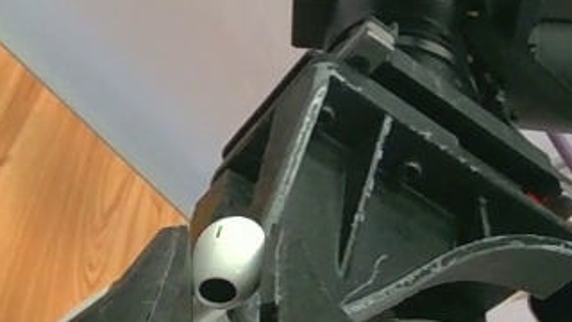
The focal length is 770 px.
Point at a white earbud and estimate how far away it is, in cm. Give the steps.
Position in the image: (231, 242)
Edges: (228, 219), (228, 306)
Size in pixels = 306 - 219 = 87 px
True size ≈ 1.6 cm
Distance from the camera = focal length · true size / size in pixels = 770 · 1.6 / 87 = 14.2 cm
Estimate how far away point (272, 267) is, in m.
0.121
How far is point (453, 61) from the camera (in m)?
0.260
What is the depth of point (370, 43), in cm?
20.4
